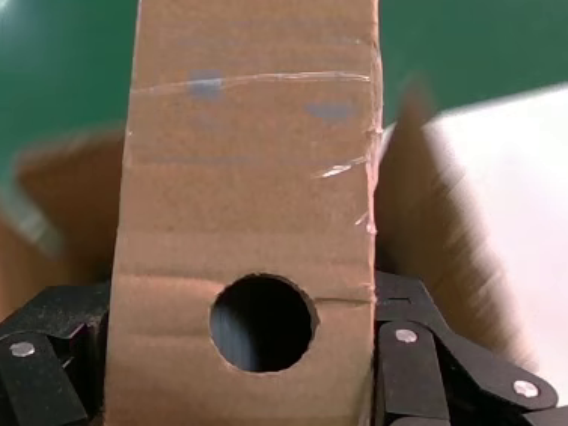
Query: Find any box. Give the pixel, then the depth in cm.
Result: (246, 178), 13.4 cm
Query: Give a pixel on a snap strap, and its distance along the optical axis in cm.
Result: Not visible.
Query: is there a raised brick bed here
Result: Nope.
